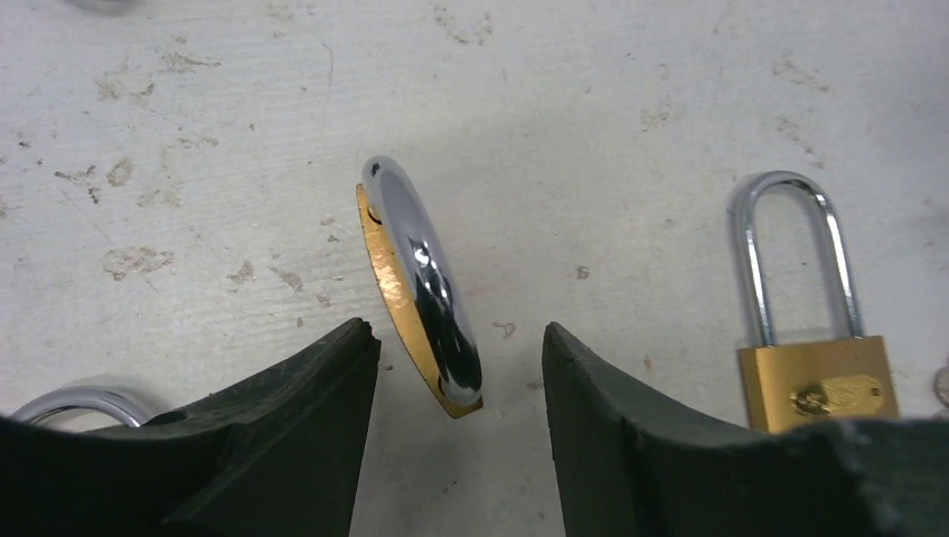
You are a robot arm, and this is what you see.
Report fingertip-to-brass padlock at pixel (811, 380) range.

13.8cm.

